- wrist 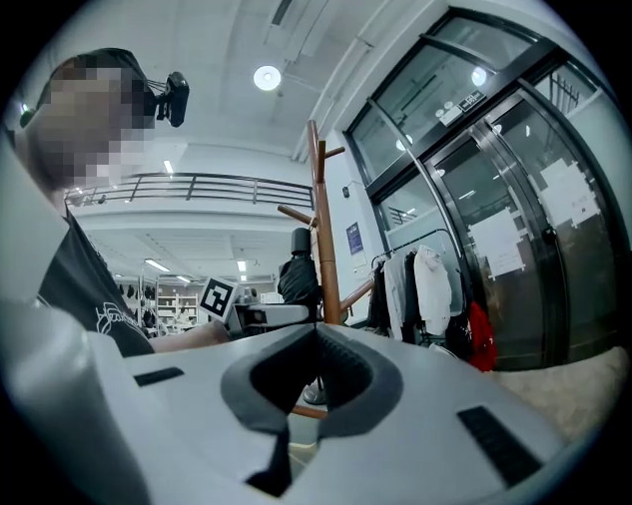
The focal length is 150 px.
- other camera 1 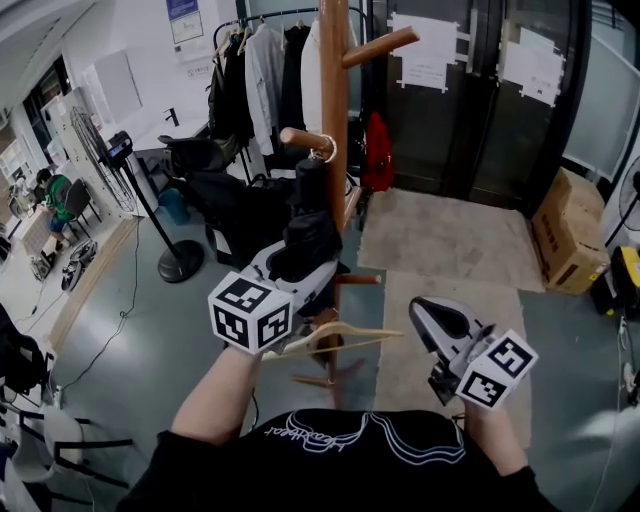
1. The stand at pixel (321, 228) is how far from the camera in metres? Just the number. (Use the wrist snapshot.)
0.27
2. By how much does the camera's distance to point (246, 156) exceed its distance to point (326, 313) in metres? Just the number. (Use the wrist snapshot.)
2.67
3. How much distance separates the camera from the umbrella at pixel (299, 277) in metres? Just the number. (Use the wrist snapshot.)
0.24
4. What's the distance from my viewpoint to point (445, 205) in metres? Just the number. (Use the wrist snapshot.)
1.26
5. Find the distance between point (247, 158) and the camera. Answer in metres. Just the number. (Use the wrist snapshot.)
2.90
